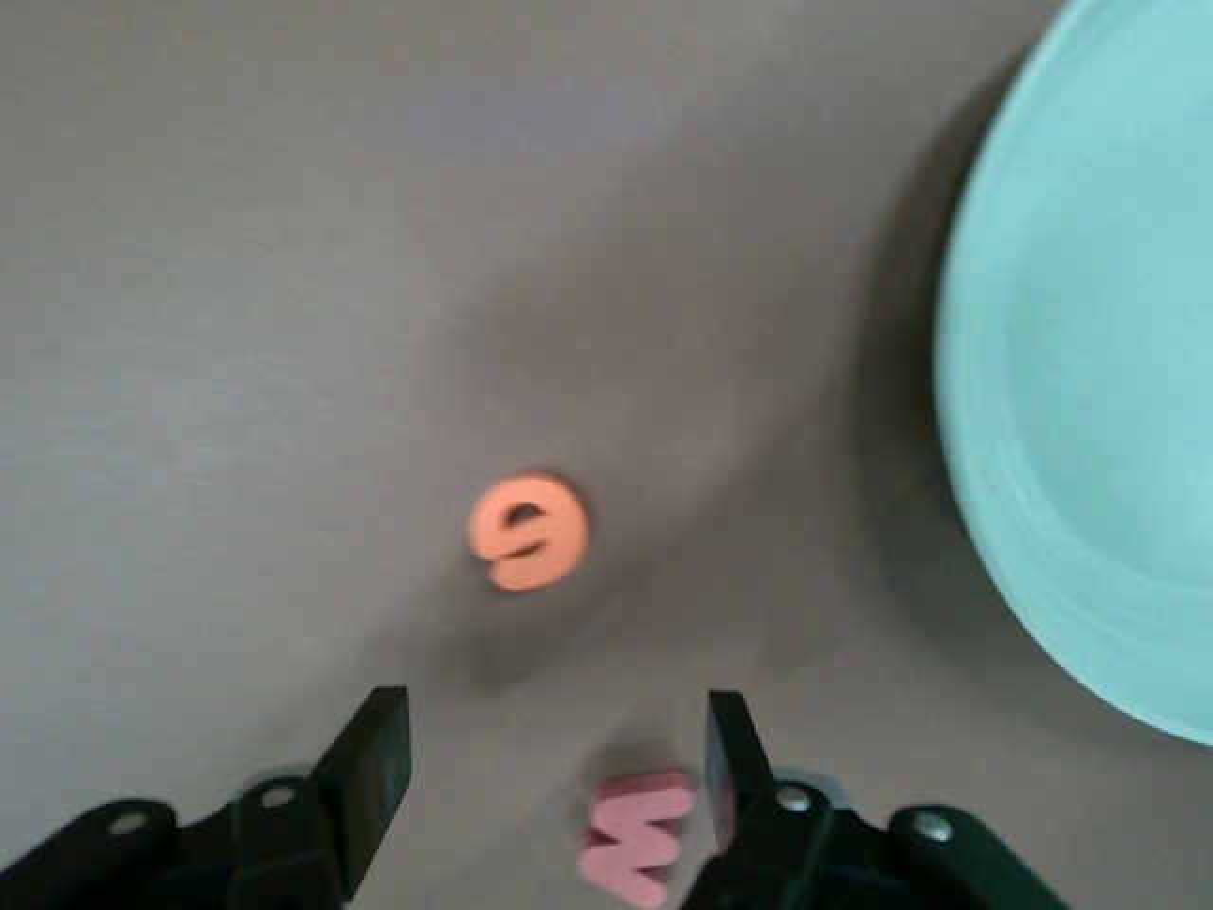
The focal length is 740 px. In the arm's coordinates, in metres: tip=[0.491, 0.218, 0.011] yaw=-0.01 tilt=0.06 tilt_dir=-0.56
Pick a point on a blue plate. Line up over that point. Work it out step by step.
Blue plate: pixel (1075, 311)
Where the gripper would land: (563, 687)
Offset right in the picture: about 0.121 m
Offset up in the picture: about 0.090 m
Picture right, in the arm's axes = (cos(yaw), sin(yaw)) = (cos(-0.01), sin(-0.01)) = (1.000, -0.010)
Picture up, in the arm's axes = (-sin(yaw), cos(yaw)) = (0.010, 1.000)
Move = offset right * picture right + offset up * picture up = 0.121 * (1.000, -0.010) + 0.090 * (0.010, 1.000) = (0.122, 0.089) m
Goal = tip + move = (0.491, 0.218) + (0.122, 0.089) = (0.613, 0.307) m
Length of the move = sqrt(0.122^2 + 0.089^2) = 0.151 m
Already lined up (within 0.02 m)? 0.151 >= 0.02, so no
